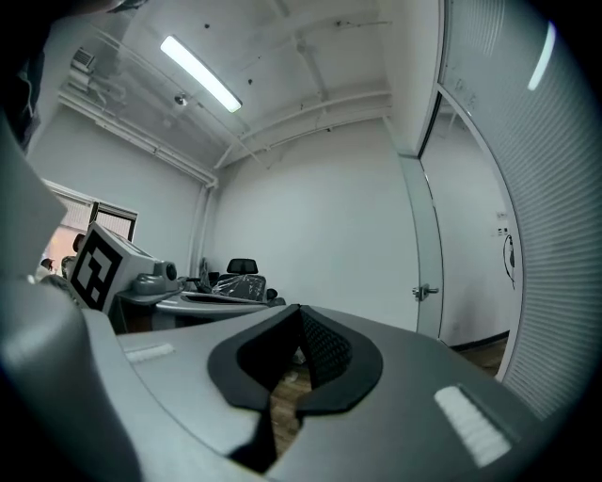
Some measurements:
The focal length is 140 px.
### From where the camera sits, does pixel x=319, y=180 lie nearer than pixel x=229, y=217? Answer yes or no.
yes

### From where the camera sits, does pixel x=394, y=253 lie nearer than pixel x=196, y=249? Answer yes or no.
yes

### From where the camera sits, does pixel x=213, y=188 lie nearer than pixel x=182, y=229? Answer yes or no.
no

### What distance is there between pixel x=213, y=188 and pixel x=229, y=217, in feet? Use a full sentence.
distance from pixel x=213, y=188 to pixel x=229, y=217 is roughly 2.5 ft

